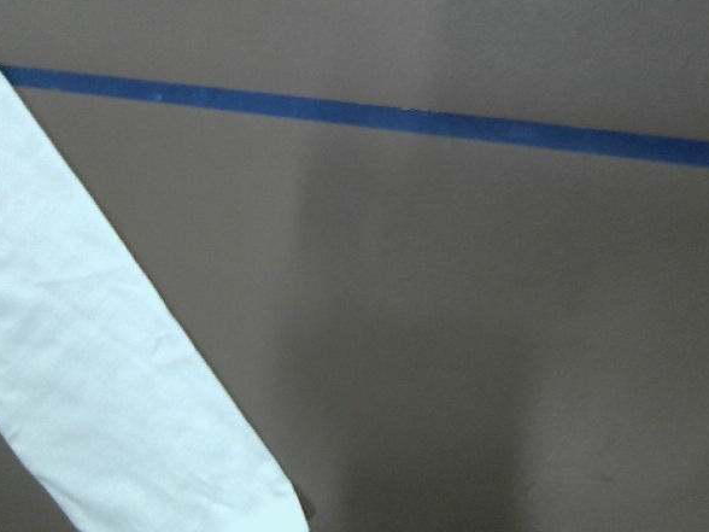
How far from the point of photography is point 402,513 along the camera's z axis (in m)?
0.256

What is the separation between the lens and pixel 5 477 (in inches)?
12.01

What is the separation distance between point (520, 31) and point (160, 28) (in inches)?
6.41

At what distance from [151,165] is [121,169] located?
1.7 centimetres

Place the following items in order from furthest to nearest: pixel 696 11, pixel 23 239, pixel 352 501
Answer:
1. pixel 23 239
2. pixel 352 501
3. pixel 696 11

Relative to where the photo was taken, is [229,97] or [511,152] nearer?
[511,152]

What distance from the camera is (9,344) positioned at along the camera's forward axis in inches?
11.60

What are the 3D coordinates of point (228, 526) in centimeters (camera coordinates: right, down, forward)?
(-6.1, 12.7, 27.3)

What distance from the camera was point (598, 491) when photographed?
235 millimetres

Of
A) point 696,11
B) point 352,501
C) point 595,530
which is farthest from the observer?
point 352,501

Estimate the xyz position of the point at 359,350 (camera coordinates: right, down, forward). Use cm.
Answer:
(0.2, 3.8, 25.3)

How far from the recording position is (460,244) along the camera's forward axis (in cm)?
23.8

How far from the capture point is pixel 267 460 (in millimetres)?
267

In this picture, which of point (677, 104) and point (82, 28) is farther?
point (82, 28)

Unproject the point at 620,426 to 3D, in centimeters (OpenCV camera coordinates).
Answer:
(11.0, 6.6, 23.0)

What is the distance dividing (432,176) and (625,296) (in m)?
0.093

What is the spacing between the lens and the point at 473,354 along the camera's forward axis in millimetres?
242

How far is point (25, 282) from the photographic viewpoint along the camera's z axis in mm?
289

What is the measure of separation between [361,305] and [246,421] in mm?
80

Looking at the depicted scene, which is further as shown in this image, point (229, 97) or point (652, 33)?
point (229, 97)

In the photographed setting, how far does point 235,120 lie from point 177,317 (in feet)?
0.326

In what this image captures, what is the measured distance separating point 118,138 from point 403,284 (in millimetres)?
155

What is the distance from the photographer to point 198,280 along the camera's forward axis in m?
0.269
